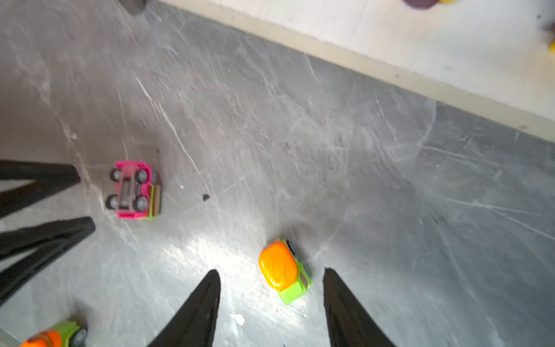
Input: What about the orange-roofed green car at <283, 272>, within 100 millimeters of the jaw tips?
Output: Yes.
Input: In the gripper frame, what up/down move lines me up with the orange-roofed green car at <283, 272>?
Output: Down: 45 millimeters.
